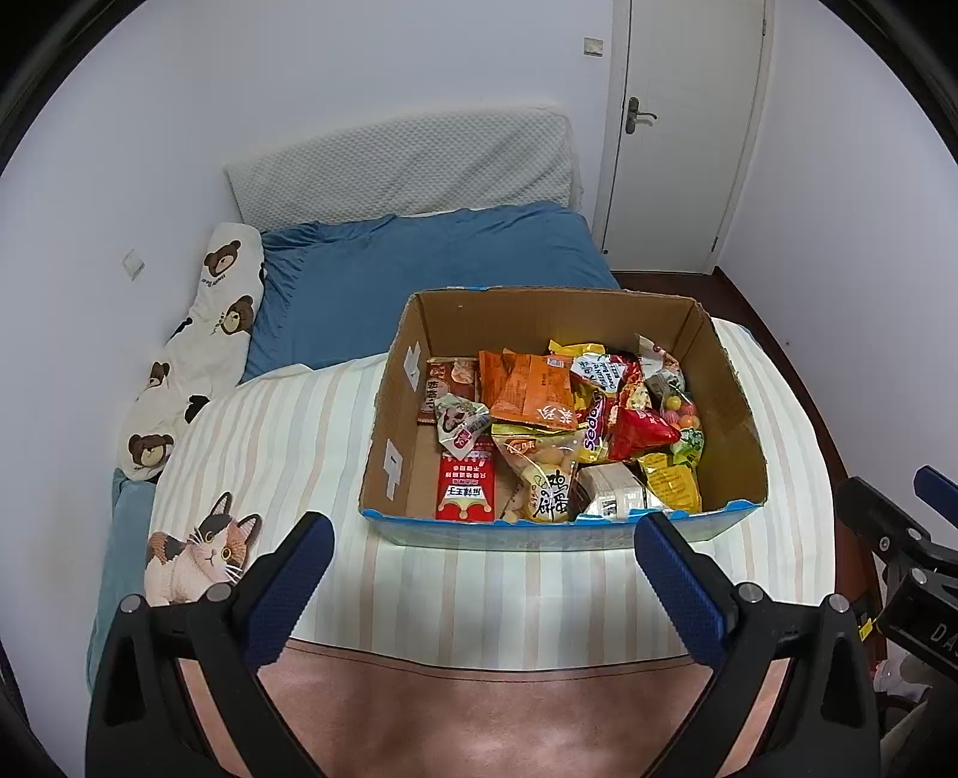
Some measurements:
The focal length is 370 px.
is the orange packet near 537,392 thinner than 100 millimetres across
Yes
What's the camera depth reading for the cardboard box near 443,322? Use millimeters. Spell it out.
Three hundred eighty-seven millimetres
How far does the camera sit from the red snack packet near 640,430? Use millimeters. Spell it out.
Three hundred six millimetres
